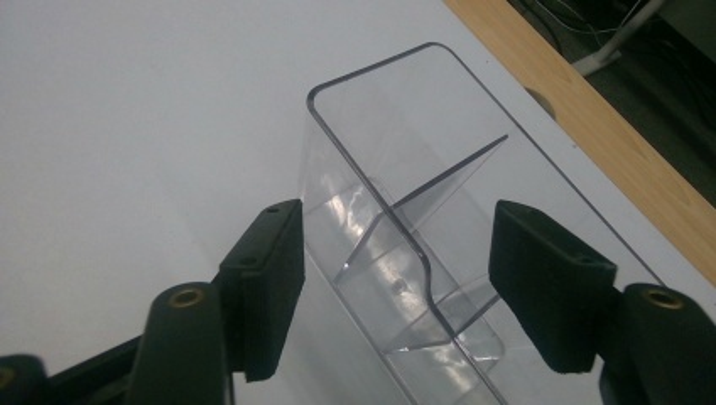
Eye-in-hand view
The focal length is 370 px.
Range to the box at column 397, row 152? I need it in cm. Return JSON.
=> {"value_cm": 19.8}
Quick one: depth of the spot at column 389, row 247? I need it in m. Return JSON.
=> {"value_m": 0.116}
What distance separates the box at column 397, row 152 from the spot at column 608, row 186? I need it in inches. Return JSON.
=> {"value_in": 7.1}
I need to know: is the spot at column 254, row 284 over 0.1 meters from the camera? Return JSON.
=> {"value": false}
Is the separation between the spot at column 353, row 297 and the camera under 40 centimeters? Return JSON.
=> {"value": true}
